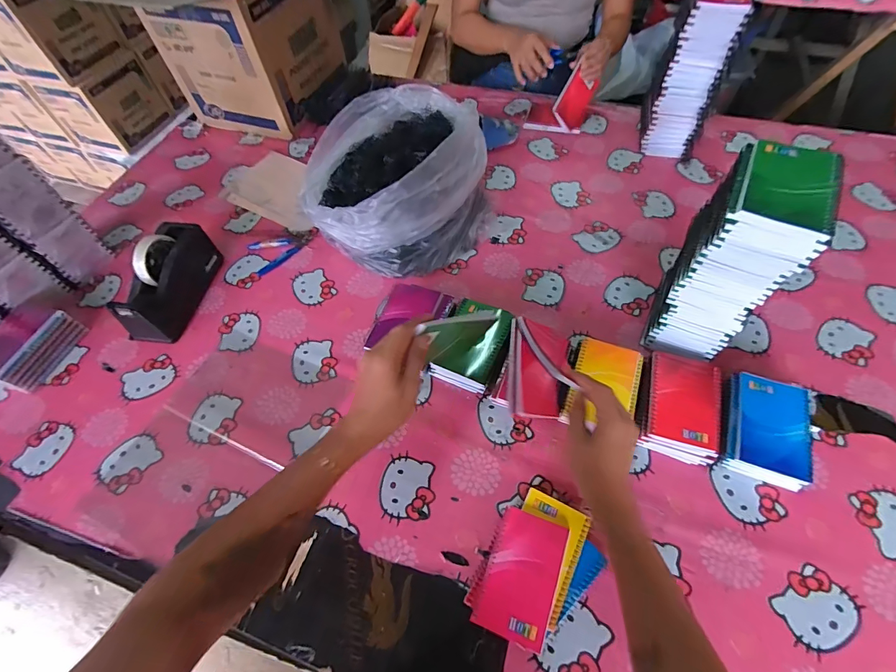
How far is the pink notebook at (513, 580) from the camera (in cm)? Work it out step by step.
Endpoints: (545, 519), (500, 636)
Real span ≈ 14.5 cm
Span in pixels = √((545 - 500)² + (636 - 519)²) = 125 px
Focal length ≈ 420 px
Distance = focal length × real span / span in pixels = 420 × 14.5 / 125 = 48.7 cm
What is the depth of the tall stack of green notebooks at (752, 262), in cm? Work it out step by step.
Endpoints: (819, 150), (678, 354)
Real span ≈ 32.5 cm
Span in pixels = √((819 - 678)² + (354 - 150)²) = 248 px
Distance = focal length × real span / span in pixels = 420 × 32.5 / 248 = 55.0 cm
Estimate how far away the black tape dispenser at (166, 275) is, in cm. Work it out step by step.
Endpoints: (196, 224), (132, 339)
Real span ≈ 22.5 cm
Span in pixels = √((196 - 132)² + (339 - 224)²) = 132 px
Distance = focal length × real span / span in pixels = 420 × 22.5 / 132 = 71.6 cm
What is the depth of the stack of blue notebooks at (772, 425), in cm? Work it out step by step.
Endpoints: (764, 378), (765, 482)
Real span ≈ 13.7 cm
Span in pixels = √((765 - 764)² + (482 - 378)²) = 104 px
Distance = focal length × real span / span in pixels = 420 × 13.7 / 104 = 55.3 cm
